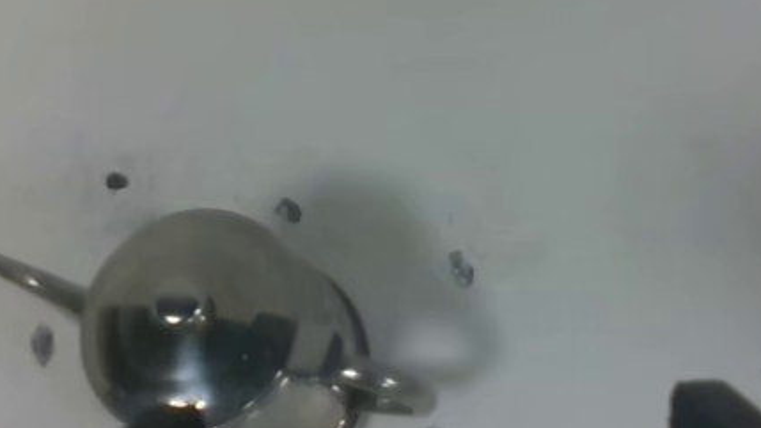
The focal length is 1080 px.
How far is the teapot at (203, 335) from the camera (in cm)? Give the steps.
Physical size ~ 7.2 cm
Opposite edges: (115, 416), (293, 253)
Size in pixels = sqrt((293 - 115)**2 + (416 - 253)**2) = 241 px
Distance = focal length * physical size / size in pixels = 1080 * 7.2 / 241 = 32.3 cm
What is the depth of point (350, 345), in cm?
41.9
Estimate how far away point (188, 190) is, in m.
0.453
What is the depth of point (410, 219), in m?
0.438
